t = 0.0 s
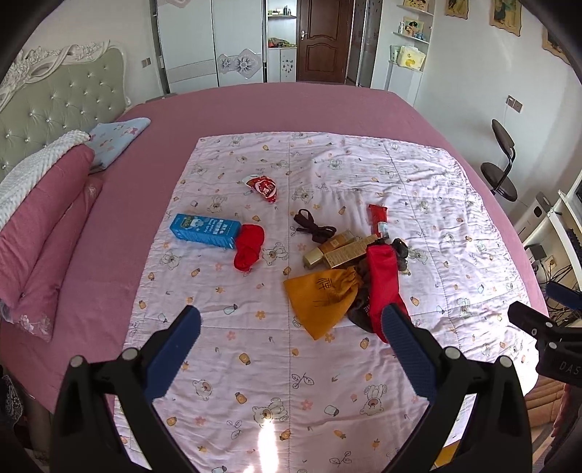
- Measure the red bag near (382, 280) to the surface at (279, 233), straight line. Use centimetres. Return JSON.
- {"estimate_cm": 25}
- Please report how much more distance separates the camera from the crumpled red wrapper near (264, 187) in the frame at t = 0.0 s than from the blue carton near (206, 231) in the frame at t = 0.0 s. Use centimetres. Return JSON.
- {"estimate_cm": 10}
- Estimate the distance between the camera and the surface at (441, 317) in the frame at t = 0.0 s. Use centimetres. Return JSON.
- {"estimate_cm": 38}
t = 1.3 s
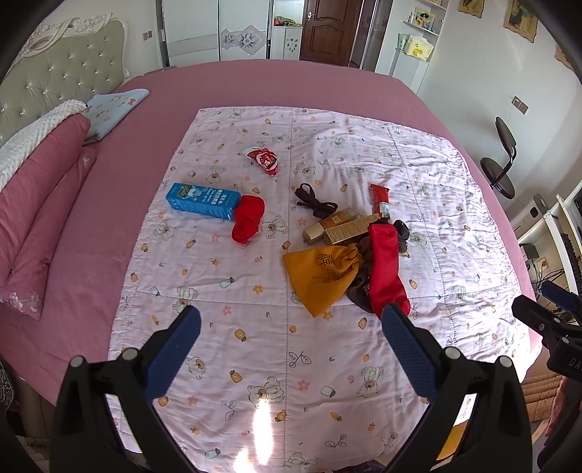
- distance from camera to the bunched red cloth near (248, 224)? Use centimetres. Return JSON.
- {"estimate_cm": 42}
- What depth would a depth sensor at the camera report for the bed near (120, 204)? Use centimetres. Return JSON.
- {"estimate_cm": 48}
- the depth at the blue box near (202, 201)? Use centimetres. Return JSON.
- {"estimate_cm": 43}
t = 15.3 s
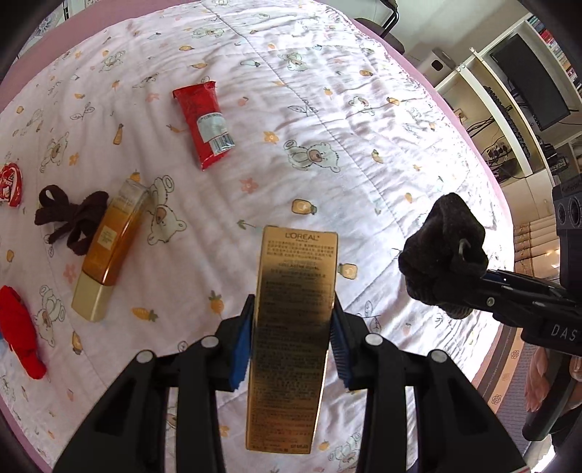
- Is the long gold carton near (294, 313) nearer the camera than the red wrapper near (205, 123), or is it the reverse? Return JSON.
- {"estimate": "long gold carton"}
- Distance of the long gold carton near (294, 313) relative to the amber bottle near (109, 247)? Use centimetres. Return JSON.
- {"estimate_cm": 15}
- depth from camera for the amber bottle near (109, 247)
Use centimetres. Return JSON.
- {"estimate_cm": 13}
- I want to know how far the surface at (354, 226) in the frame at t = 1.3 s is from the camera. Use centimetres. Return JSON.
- {"estimate_cm": 43}
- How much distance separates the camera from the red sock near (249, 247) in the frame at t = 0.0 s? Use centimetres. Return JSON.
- {"estimate_cm": 44}
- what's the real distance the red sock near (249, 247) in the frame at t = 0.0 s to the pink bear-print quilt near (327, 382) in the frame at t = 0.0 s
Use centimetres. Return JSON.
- {"estimate_cm": 29}
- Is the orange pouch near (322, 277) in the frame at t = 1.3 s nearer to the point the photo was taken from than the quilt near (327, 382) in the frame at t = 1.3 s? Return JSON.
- {"estimate": false}
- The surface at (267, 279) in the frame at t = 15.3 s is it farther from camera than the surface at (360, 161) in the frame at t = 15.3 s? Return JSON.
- {"estimate": false}
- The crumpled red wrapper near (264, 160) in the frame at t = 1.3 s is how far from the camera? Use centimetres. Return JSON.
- {"estimate_cm": 53}
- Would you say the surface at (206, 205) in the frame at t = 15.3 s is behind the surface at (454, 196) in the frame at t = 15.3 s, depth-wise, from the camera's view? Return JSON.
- {"estimate": true}
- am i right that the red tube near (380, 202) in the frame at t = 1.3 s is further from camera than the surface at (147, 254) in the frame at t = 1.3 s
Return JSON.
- {"estimate": true}
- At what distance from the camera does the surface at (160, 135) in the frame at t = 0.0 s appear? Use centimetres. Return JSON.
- {"estimate_cm": 84}
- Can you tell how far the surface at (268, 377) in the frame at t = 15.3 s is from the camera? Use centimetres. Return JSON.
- {"estimate_cm": 9}
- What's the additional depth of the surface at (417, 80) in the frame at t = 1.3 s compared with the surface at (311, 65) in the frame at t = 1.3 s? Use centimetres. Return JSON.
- {"estimate_cm": 82}
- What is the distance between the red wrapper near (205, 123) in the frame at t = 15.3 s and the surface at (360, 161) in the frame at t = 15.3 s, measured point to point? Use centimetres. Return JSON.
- {"estimate_cm": 17}
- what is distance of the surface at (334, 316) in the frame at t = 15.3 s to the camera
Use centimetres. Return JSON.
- {"estimate_cm": 10}
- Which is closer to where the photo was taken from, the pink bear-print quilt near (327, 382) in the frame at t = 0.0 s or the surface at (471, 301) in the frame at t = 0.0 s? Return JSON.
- {"estimate": "pink bear-print quilt near (327, 382) in the frame at t = 0.0 s"}
